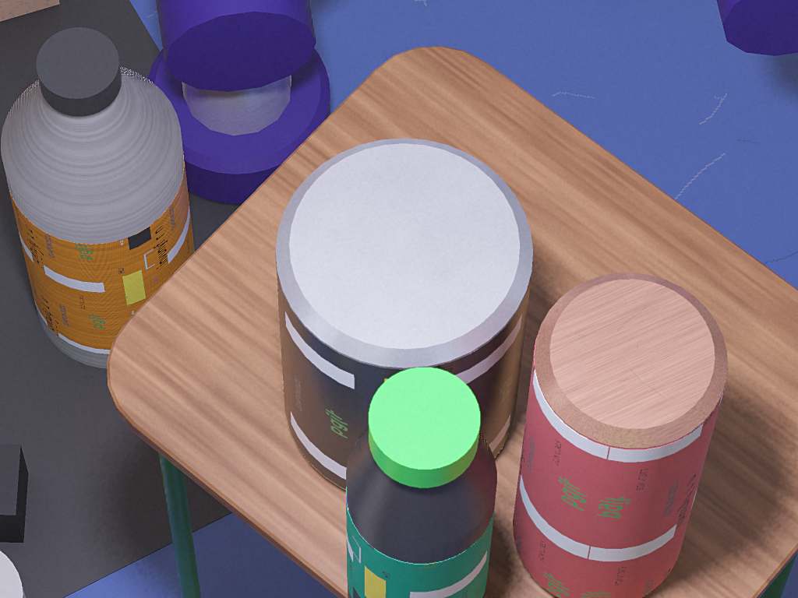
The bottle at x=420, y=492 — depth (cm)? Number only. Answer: 80.0
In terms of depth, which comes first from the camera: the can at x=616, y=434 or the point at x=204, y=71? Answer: can at x=616, y=434
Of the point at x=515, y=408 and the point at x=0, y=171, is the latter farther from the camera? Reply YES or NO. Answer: YES.
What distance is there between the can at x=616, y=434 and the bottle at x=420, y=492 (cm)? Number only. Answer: 5.6
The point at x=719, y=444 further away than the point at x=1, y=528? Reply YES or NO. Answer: NO.
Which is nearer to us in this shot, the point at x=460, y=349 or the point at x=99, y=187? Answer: point at x=460, y=349
